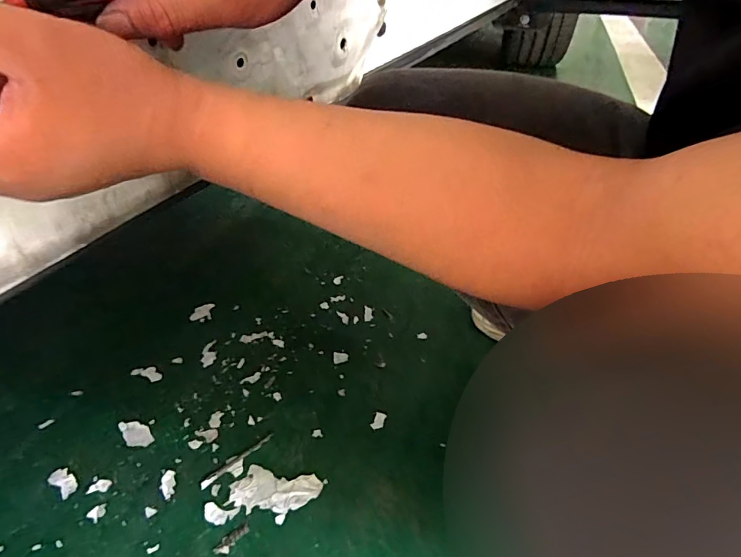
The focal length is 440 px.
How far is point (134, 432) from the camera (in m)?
0.582
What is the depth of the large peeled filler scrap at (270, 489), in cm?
52.3
